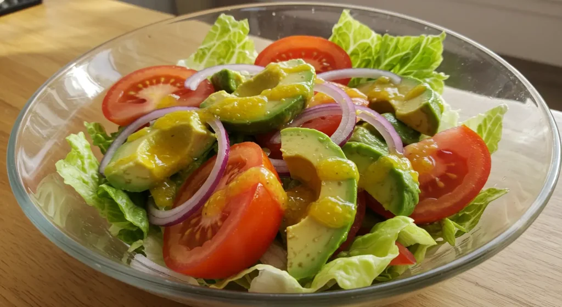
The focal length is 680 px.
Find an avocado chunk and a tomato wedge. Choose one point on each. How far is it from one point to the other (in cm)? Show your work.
Avocado chunk: pixel (328, 203), depth ≈ 29.9 cm
Tomato wedge: pixel (227, 218), depth ≈ 30.2 cm
Gap in the image plane ≈ 4.5 cm
Depth gap = 30.2 − 29.9 = 0.3 cm
Straight-line distance = √(gap in the image plane² + depth gap²) = √(4.5² + 0.3²) = 4.5 cm
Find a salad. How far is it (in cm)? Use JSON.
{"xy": [288, 162], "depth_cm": 32.8}
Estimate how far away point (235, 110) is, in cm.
35.3
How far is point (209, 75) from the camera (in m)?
0.41
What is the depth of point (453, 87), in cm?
46.6
